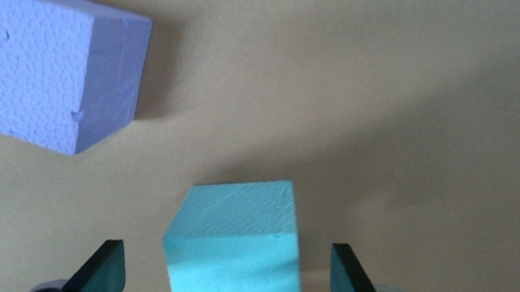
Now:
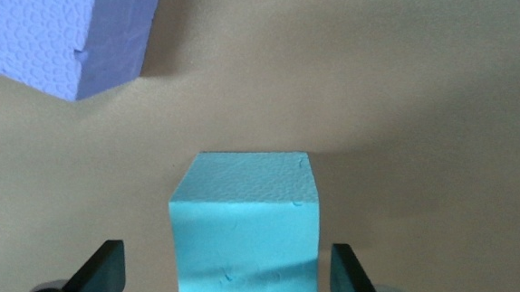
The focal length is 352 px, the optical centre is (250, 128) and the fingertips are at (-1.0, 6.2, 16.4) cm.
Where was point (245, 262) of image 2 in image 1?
[234, 289]
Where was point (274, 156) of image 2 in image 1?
[261, 187]
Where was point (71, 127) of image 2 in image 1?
[74, 167]
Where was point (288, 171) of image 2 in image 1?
[272, 202]
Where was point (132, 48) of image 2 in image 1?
[125, 97]
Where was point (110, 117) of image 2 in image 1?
[109, 158]
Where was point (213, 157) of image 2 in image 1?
[205, 190]
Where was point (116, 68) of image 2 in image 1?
[111, 118]
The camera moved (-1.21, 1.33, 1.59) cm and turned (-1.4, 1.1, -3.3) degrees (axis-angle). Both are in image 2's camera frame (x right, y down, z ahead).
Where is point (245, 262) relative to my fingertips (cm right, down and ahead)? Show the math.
Same point in image 1: (234, 289)
Lens distortion: small
Without the rotation = (234, 289) rotated by (1.4, -1.1, 3.3) degrees = (219, 278)
Disparity in x = 219 − 245 = -26 px
Pixels from centre = 219 − 250 = -31 px
Depth = (focal length × move right − pixels from centre × move ahead) ÷ disparity = (352 × (-1.21) − (-31) × 1.59) ÷ (-26) = (-425.92 − (-49.29)) ÷ (-26) = -376.63 ÷ (-26) = 14.5 cm
Right of the camera = (x − centre x) × depth ÷ focal length = (245 − 250) × 14.5 ÷ 352 = -0.2 cm
Down from the camera = (y − centre y) × depth ÷ focal length = (262 − 128) × 14.5 ÷ 352 = 5.5 cm
Offset = (right, down, depth) − fingertips = (-0.2, 5.5, 14.5) − (-1.0, 6.2, 16.4) = (0.8, -0.7, -1.9) cm
Between the fingers? yes
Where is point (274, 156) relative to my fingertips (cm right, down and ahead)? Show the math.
Same point in image 1: (261, 187)
Lens distortion: small
Without the rotation = (261, 187) rotated by (1.4, -1.1, 3.3) degrees = (251, 179)
Disparity in x = 251 − 274 = -23 px
Pixels from centre = 251 − 250 = 1 px
Depth = (focal length × move right − pixels from centre × move ahead) ÷ disparity = (352 × (-1.21) − 1 × 1.59) ÷ (-23) = (-425.92 − 1.59) ÷ (-23) = -427.51 ÷ (-23) = 18.6 cm
Right of the camera = (x − centre x) × depth ÷ focal length = (274 − 250) × 18.6 ÷ 352 = 1.3 cm
Down from the camera = (y − centre y) × depth ÷ focal length = (156 − 128) × 18.6 ÷ 352 = 1.5 cm
Offset = (right, down, depth) − fingertips = (1.3, 1.5, 18.6) − (-1.0, 6.2, 16.4) = (2.3, -4.7, 2.2) cm
Between the fingers? no
